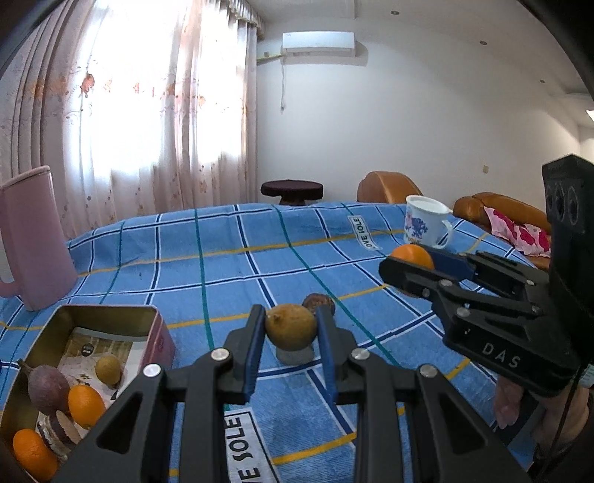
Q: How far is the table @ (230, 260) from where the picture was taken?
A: roughly 35.3 centimetres
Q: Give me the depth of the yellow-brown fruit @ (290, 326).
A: roughly 10.7 centimetres
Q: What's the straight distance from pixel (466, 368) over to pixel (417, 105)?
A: roughly 269.8 centimetres
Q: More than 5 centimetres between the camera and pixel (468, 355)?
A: yes
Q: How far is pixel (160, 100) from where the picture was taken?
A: roughly 95.3 centimetres
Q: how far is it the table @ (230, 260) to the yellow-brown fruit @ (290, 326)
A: roughly 26.5 centimetres
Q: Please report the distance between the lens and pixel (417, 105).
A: roughly 181.1 centimetres
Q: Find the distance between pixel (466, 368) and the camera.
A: roughly 15.6 centimetres
